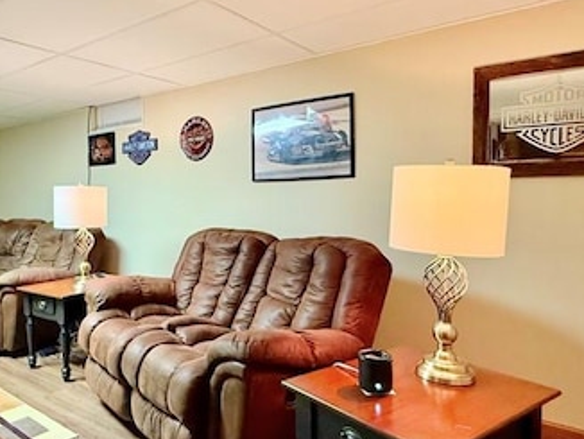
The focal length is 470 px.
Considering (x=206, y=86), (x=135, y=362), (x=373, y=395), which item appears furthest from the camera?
(x=206, y=86)

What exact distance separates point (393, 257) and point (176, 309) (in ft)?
4.75

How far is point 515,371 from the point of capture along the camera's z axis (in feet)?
8.63

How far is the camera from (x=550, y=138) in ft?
8.23

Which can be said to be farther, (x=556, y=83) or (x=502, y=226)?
(x=556, y=83)

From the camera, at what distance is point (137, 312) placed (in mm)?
2946

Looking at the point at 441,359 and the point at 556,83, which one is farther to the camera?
the point at 556,83

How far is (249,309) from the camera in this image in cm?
278

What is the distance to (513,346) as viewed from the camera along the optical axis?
264cm

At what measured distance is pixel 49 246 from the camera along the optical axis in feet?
14.6

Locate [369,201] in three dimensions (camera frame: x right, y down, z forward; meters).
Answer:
(0.46, -0.11, 3.04)

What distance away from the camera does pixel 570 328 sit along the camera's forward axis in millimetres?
2510

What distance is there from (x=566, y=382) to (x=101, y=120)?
13.9 ft

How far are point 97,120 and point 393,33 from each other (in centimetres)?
310

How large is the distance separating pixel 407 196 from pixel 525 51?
4.47 feet

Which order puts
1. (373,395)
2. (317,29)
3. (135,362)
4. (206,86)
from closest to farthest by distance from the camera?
(373,395) → (135,362) → (317,29) → (206,86)

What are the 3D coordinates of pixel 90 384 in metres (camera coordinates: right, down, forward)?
(-1.25, 1.01, 2.75)

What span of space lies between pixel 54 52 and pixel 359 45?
6.39 ft

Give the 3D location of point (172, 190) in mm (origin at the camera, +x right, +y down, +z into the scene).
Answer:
(-1073, -252, 4017)

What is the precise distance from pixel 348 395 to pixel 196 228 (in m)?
2.51

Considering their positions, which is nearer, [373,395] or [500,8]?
[373,395]

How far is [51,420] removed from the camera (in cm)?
256

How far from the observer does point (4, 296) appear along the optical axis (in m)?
3.52
